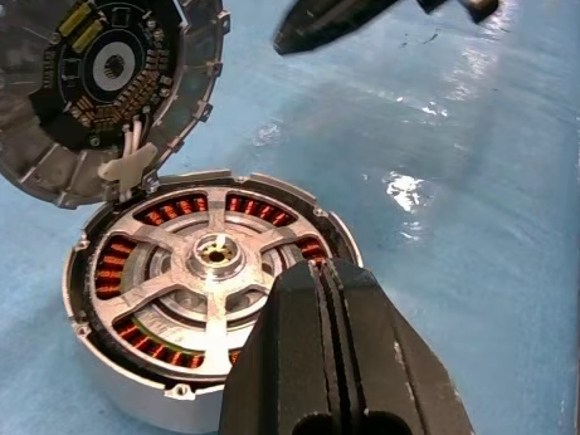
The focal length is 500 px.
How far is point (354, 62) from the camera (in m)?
0.341
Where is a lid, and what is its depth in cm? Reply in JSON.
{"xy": [94, 43], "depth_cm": 14.4}
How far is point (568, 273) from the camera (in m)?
0.215
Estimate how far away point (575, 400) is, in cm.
17.5
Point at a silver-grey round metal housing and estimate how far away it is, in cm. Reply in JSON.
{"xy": [167, 287], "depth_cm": 14.9}
